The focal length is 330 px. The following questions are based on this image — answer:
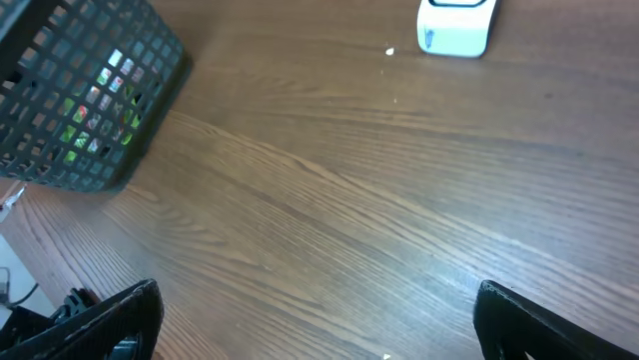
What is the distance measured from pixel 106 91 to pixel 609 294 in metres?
0.72

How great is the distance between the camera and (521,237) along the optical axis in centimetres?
33.9

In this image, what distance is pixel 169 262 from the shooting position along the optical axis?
1.712 feet

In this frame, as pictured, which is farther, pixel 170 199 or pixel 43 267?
pixel 43 267

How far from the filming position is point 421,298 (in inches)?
14.00

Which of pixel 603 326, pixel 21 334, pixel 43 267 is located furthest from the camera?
pixel 43 267

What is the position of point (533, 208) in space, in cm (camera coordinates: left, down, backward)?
(-23.2, 3.2, -34.4)

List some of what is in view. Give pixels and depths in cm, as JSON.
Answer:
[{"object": "basket", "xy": [81, 90], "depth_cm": 51.0}, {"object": "scanner", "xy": [454, 24], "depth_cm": 40.6}]

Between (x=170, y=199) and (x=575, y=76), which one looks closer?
(x=575, y=76)

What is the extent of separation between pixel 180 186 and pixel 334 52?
1.165 ft

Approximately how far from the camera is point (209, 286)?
18.64 inches

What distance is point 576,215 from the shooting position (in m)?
0.33

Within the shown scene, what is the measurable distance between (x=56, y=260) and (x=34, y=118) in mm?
325

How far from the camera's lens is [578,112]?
1.182 feet

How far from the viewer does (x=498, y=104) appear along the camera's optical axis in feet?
1.31

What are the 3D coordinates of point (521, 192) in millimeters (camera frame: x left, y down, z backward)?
(-226, 16, -354)

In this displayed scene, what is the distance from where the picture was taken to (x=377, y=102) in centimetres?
47.1

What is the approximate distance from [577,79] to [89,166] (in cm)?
72.9
